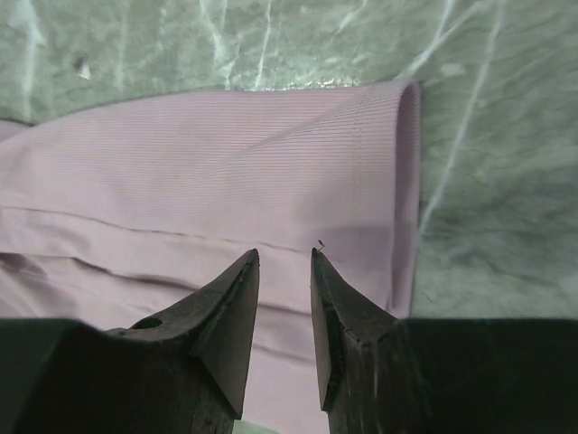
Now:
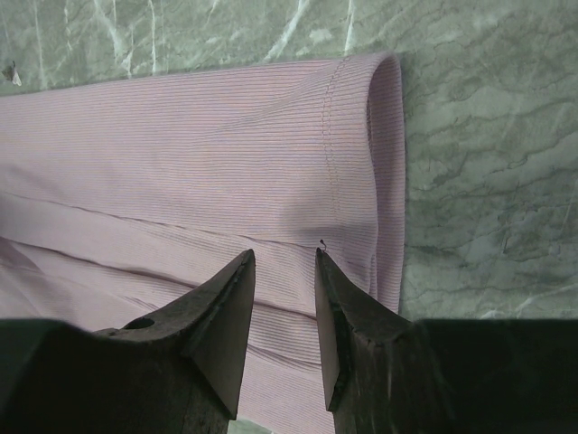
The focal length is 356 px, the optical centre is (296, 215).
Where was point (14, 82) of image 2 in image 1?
[82, 75]
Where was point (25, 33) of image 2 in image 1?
[108, 27]
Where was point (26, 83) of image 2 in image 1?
[97, 77]
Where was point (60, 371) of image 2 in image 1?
on the gripper
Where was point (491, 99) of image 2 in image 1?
out of view
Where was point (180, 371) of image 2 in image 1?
on the gripper
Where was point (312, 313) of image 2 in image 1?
hidden
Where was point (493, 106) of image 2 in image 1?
out of view
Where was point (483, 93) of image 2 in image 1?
out of view
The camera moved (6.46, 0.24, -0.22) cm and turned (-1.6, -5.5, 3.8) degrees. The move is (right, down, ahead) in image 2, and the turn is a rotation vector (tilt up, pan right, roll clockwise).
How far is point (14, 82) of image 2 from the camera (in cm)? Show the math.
Same point in image 1: (82, 75)
Lens distortion: small
Corrected for the turn = (82, 75) rotated by (1.6, 5.5, -3.8) degrees = (116, 84)
Parallax in x = 116 − 14 = 102 px
Pixels from centre = 116 − 296 = -180 px
Depth = (focal length × move right − pixels from centre × move ahead) / parallax = (356 × 6.46 − (-180) × (-0.22)) / 102 = (2299.76 − 39.6) / 102 = 2260.16 / 102 = 22.2 cm
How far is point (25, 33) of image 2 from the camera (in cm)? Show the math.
Same point in image 1: (108, 27)
Lens distortion: small
Corrected for the turn = (108, 27) rotated by (1.6, 5.5, -3.8) degrees = (136, 35)
Parallax in x = 136 − 25 = 111 px
Pixels from centre = 136 − 296 = -160 px
Depth = (focal length × move right − pixels from centre × move ahead) / parallax = (356 × 6.46 − (-160) × (-0.22)) / 111 = (2299.76 − 35.2) / 111 = 2264.56 / 111 = 20.4 cm
